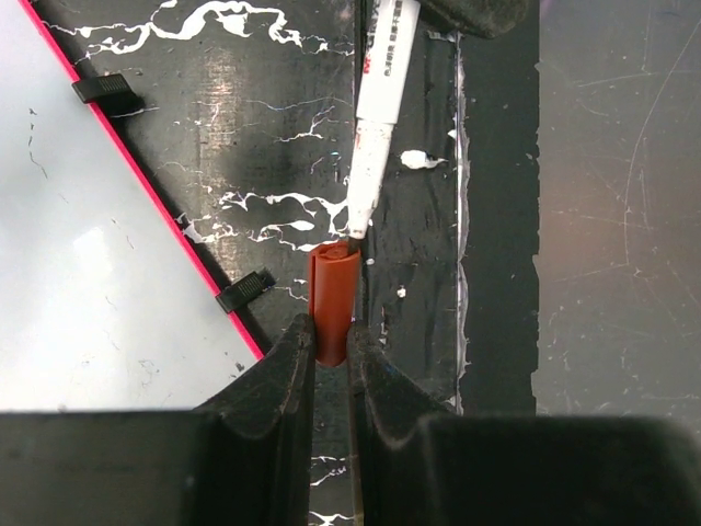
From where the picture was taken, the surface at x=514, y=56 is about 12.6 inches away.
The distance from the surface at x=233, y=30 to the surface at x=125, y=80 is 3.0 inches.
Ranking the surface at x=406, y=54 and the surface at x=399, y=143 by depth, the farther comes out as the surface at x=399, y=143.
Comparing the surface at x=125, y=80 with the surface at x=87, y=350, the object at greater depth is the surface at x=125, y=80.
